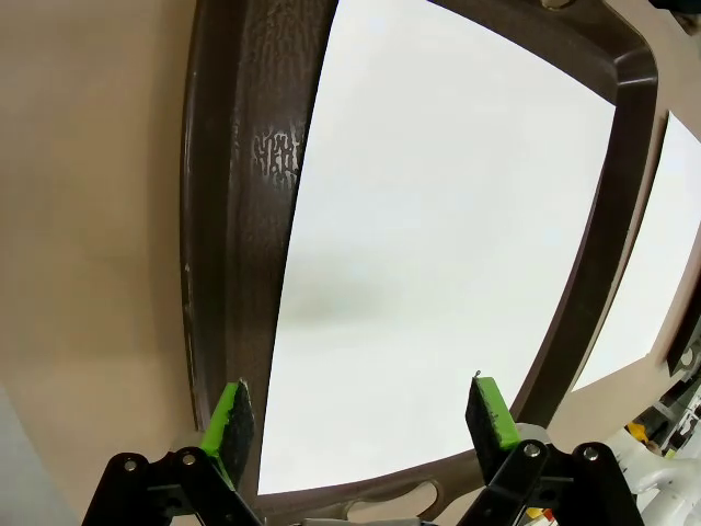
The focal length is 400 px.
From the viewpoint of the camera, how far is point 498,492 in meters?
0.079

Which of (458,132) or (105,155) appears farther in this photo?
(458,132)

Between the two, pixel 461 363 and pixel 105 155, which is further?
pixel 461 363

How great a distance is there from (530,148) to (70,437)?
0.312 metres

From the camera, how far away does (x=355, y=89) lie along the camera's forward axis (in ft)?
0.496

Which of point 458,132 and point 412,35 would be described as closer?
point 412,35

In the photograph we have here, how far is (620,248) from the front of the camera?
245 millimetres

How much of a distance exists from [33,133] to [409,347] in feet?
0.714

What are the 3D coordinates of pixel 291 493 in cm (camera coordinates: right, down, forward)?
(-3.9, 15.9, 24.0)

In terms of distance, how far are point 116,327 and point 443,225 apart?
0.168 meters

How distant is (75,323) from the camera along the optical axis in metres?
0.152

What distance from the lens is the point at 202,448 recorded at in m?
0.101

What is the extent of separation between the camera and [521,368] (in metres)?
0.287

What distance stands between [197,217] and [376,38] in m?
0.101

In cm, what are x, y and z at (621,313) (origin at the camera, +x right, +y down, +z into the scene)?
(29.2, 5.3, 34.9)

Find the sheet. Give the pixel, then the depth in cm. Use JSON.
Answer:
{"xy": [438, 252], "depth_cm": 20.2}

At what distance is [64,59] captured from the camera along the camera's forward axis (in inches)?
4.28

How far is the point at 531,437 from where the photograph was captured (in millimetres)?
105
